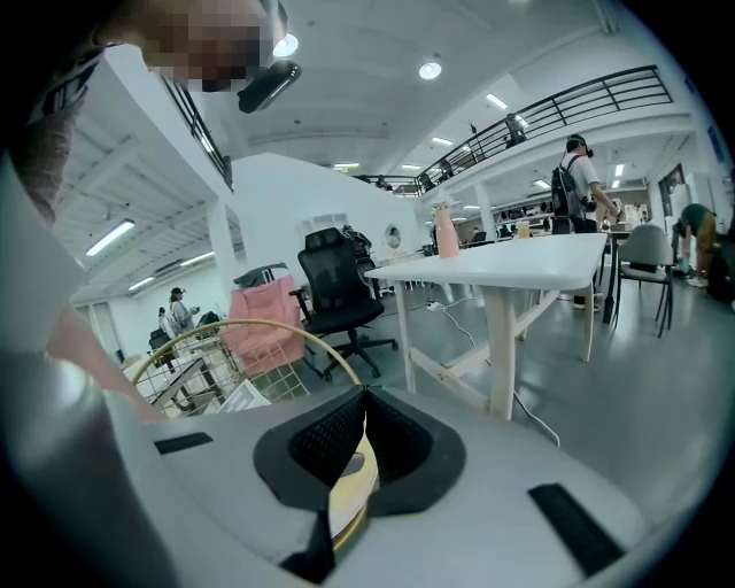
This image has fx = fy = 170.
Operator: In terms of distance from the camera, does the spot at <434, 347> exceed the spot at <379, 260>?
Robot: No.
Operator: Which is further into the scene, the spot at <335, 173> or the spot at <453, 342>?
Robot: The spot at <335, 173>.
Operator: quick check: the spot at <376, 327> or the spot at <427, 157> closer to cam?
Robot: The spot at <376, 327>.
Operator: Has the spot at <384, 237> got more than 6 m of space between it and the camera?
Robot: No.
Operator: How far do you reckon the spot at <376, 327> is from the spot at <427, 157>?
Robot: ~8.56 m.
Operator: Distance, the spot at <434, 347> to the spot at <379, 260>?
Robot: ~2.79 m.
